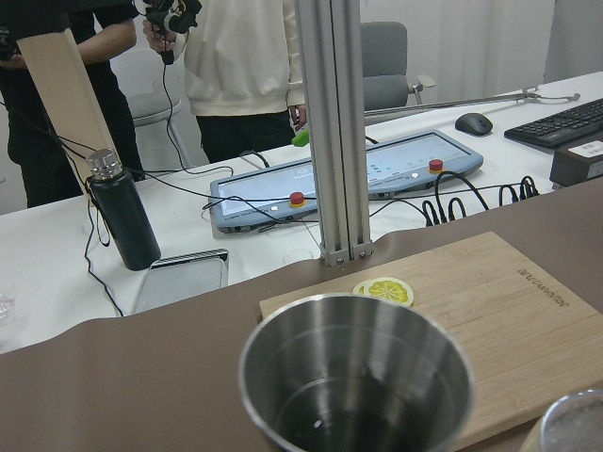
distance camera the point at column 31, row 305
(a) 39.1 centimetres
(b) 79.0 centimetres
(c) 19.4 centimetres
b
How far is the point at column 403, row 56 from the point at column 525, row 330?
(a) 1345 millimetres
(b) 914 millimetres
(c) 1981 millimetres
c
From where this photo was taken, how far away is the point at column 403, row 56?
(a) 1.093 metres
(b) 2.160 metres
b
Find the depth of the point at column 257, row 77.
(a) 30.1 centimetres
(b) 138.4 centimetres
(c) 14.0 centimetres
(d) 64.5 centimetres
b
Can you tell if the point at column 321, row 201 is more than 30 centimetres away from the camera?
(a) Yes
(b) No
a
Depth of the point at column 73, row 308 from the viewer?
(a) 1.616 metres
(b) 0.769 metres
b
